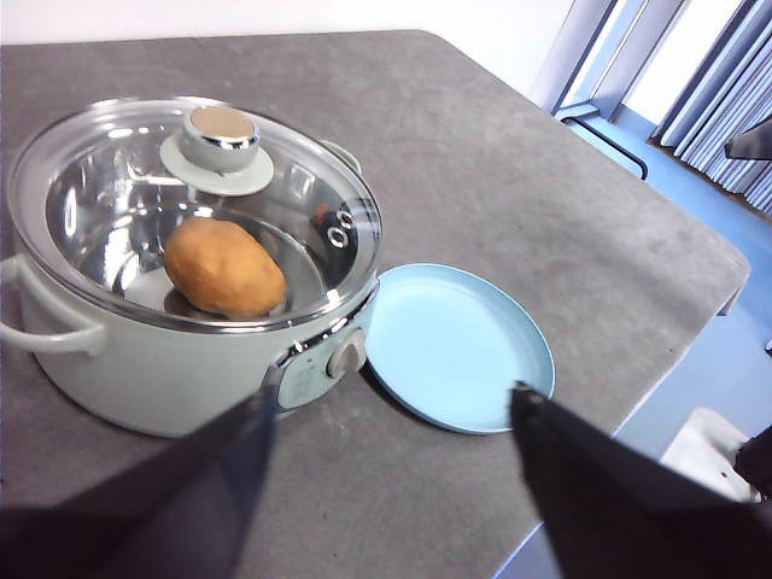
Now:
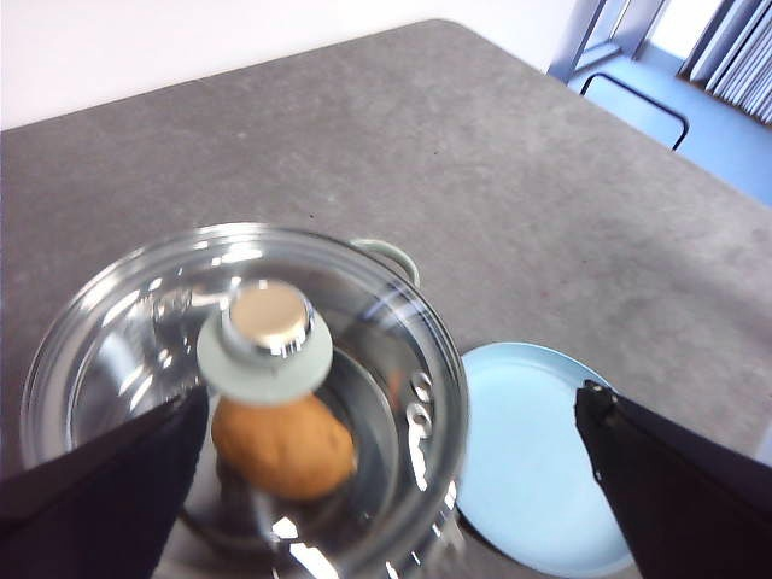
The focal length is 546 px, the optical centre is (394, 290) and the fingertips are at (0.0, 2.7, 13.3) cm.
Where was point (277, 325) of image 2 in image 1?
[229, 133]
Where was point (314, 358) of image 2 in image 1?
[254, 175]
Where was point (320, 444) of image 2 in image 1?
[255, 267]
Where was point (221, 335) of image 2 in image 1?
[181, 139]
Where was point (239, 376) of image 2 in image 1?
[192, 170]
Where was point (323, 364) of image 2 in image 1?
[261, 182]
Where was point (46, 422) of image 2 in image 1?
[25, 196]
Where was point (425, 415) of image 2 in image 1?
[342, 234]
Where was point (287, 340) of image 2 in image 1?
[235, 141]
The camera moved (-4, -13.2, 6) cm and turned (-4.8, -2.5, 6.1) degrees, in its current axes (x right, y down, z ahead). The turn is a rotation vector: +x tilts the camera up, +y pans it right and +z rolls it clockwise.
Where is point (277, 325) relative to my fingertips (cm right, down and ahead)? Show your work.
In image 1: (229, 133)
Lens distortion: small
Corrected for the turn = (229, 133) rotated by (4.8, 2.5, -6.1) degrees = (232, 102)
Parallax in y = 102 − 325 = -223 px
Pixels from centre = 102 − 290 = -188 px
Depth = (focal length × move down − pixels from centre × move ahead) / parallax = (546 × (-13.2) − (-188) × 6) / (-223) = (-7207.2 − (-1128)) / (-223) = -6079.2 / (-223) = 27.3 cm
Right of the camera = (x − centre x) × depth / focal length = (277 − 394) × 27.3 / 546 = -5.8 cm
Down from the camera = (y − centre y) × depth / focal length = (325 − 290) × 27.3 / 546 = 1.8 cm
From the fingertips = (right, down, depth) − fingertips = (-5.8, 1.8, 27.3) − (0.0, 2.7, 13.3) = (-5.8, -0.9, 14.0) cm
Between the fingers? no
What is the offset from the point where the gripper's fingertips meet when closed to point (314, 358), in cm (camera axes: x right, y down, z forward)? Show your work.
In image 1: (254, 175)
Lens distortion: small
Corrected for the turn = (254, 175) rotated by (4.8, 2.5, -6.1) degrees = (263, 142)
Parallax in y = 142 − 358 = -216 px
Pixels from centre = 142 − 290 = -148 px
Depth = (focal length × move down − pixels from centre × move ahead) / parallax = (546 × (-13.2) − (-148) × 6) / (-216) = (-7207.2 − (-888)) / (-216) = -6319.2 / (-216) = 29.3 cm
Right of the camera = (x − centre x) × depth / focal length = (314 − 394) × 29.3 / 546 = -4.3 cm
Down from the camera = (y − centre y) × depth / focal length = (358 − 290) × 29.3 / 546 = 3.6 cm
From the fingertips = (right, down, depth) − fingertips = (-4.3, 3.6, 29.3) − (0.0, 2.7, 13.3) = (-4.3, 0.9, 16.0) cm
Between the fingers? no
